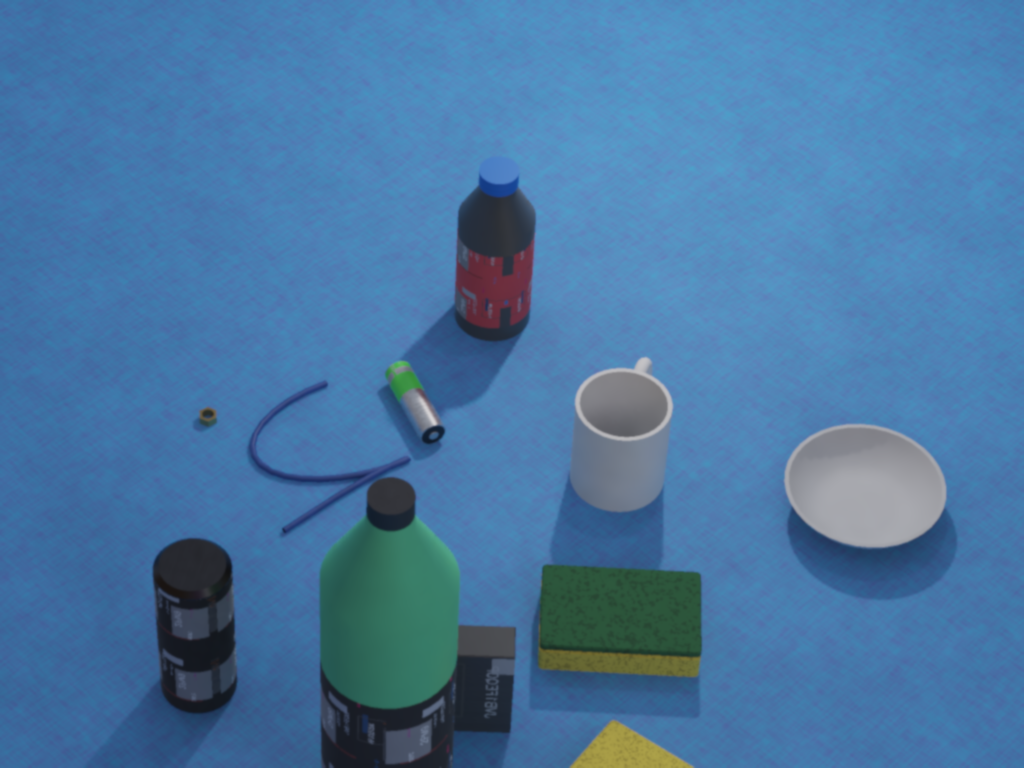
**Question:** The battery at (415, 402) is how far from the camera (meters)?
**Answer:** around 2.33 meters

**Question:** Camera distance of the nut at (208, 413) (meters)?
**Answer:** around 2.34 meters

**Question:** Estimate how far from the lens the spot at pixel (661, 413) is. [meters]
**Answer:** around 2.28 meters

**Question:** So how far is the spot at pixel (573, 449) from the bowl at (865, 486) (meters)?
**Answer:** around 0.22 meters

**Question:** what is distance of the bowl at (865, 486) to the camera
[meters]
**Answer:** around 2.31 meters

